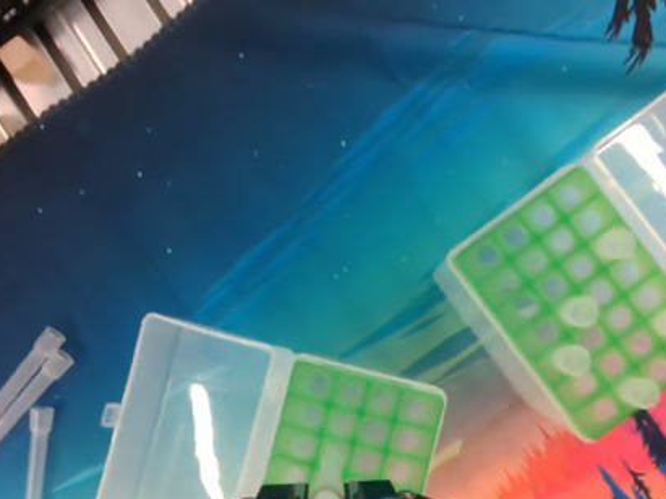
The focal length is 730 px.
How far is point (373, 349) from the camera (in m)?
0.523
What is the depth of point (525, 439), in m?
0.517
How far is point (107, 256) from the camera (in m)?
0.529
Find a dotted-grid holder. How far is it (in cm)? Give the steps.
Pixel: (559, 272)
Endpoints: (512, 209), (656, 401)
Size in pixels = √((656 - 512)² + (401 - 209)²) = 240 px
Physical size ≈ 12.3 cm
Depth = focal length · physical size / size in pixels = 730 · 12.3 / 240 = 37.4 cm
